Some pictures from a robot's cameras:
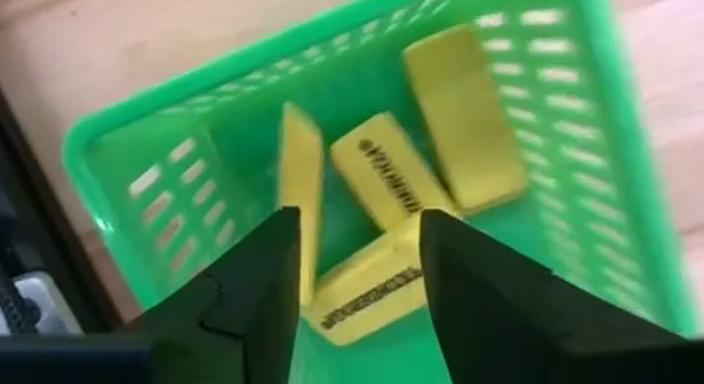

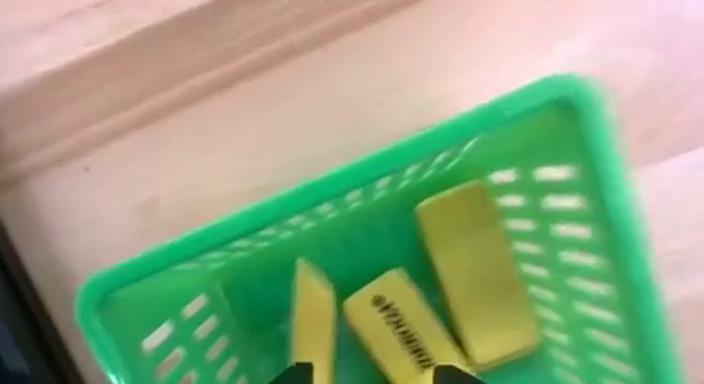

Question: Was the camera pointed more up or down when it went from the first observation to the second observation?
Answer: up

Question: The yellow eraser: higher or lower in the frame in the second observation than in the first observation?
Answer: lower

